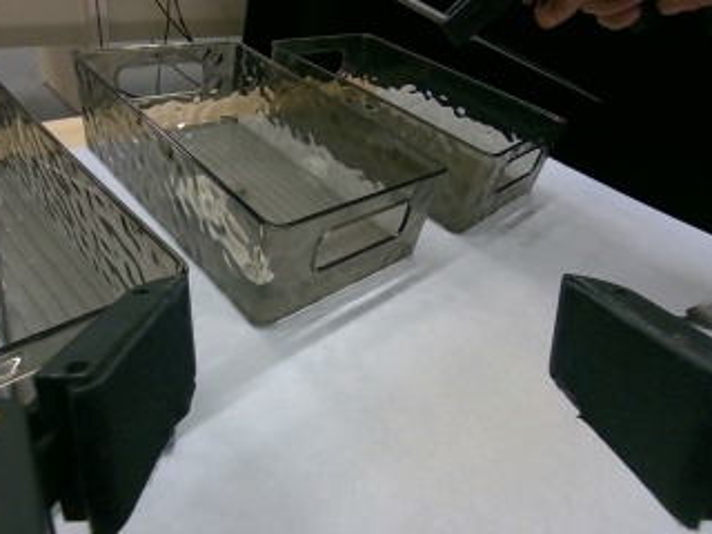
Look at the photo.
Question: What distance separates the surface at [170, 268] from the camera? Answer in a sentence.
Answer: I'd say 213 mm.

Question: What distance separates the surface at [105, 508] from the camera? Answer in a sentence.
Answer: I'd say 66 mm.

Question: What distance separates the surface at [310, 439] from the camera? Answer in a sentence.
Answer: I'd say 238 mm.

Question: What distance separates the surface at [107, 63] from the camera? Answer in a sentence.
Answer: I'd say 377 mm.

